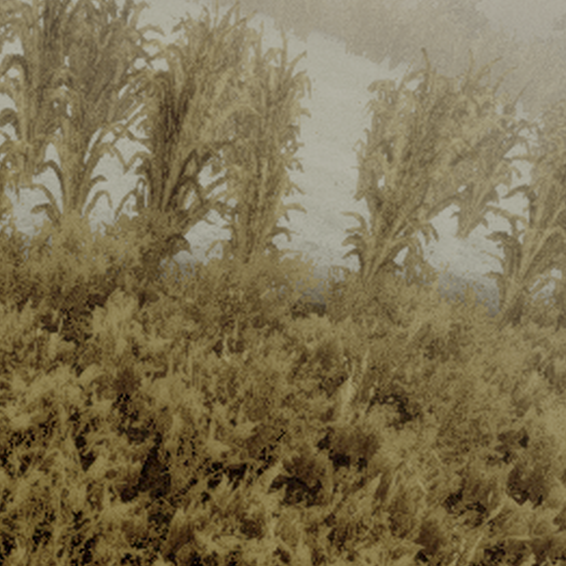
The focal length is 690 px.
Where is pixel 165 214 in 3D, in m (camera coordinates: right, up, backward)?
(-0.89, 0.48, -5.23)

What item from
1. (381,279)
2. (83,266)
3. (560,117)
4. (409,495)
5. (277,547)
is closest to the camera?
(277,547)

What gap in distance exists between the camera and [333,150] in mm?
11581

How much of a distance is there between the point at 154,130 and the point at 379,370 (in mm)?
2253

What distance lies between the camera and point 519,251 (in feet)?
22.0

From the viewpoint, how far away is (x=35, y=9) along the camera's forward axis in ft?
20.7

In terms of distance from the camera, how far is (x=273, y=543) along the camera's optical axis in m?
3.04

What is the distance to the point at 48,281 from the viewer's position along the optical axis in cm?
432

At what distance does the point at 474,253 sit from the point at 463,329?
3.58 metres

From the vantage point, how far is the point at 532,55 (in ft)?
68.9

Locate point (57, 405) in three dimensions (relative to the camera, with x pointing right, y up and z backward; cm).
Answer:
(-112, -61, -333)

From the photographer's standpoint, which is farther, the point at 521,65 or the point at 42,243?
the point at 521,65

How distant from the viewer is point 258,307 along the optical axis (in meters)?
5.13

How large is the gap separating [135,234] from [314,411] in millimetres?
1910

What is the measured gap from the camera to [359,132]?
1324 cm

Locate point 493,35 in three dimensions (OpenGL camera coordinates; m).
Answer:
(5.91, 6.86, -20.90)

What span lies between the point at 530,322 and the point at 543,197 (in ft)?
5.16

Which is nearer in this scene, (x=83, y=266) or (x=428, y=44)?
(x=83, y=266)

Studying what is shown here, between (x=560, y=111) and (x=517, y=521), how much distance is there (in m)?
9.72

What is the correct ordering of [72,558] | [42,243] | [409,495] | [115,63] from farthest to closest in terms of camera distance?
[115,63] > [42,243] > [409,495] > [72,558]

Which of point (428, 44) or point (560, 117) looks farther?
point (428, 44)

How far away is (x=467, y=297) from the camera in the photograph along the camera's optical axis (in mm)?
5258

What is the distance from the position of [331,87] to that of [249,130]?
9.23 meters
